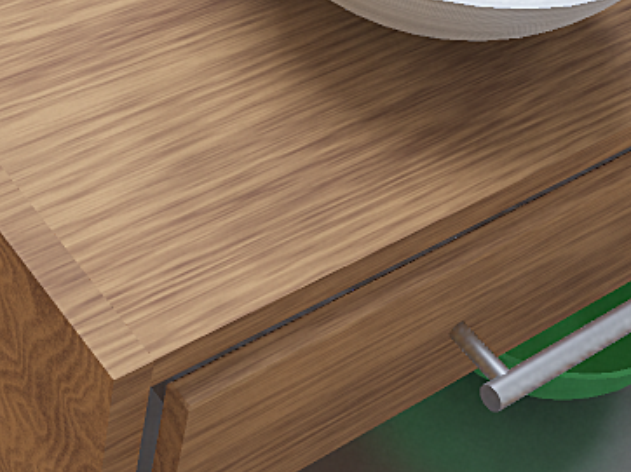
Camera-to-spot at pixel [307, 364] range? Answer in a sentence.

Its depth is about 49.8cm.

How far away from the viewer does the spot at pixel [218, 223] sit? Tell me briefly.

Depth: 49.6cm.

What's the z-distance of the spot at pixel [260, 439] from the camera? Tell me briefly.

About 51.6cm from the camera.

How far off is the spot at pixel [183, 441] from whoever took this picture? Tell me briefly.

47.9cm, roughly.

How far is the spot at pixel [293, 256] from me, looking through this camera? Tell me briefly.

Looks like 49.2cm.

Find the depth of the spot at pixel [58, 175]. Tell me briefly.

Somewhere near 49.7cm.

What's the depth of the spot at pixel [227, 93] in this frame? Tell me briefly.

Roughly 53.7cm.

